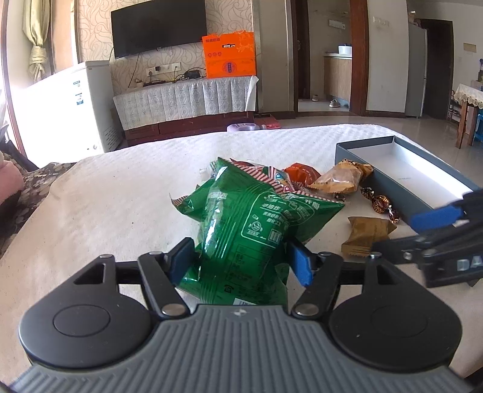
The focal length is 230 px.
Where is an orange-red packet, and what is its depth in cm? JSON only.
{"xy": [302, 172], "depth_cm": 30.8}
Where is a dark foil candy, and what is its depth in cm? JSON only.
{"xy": [380, 202], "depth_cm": 25.8}
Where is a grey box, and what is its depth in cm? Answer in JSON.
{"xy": [389, 181], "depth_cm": 25.1}
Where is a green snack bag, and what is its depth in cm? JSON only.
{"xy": [250, 229], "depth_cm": 13.5}
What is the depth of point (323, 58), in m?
3.222
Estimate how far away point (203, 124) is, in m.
1.897
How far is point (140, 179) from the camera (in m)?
0.381
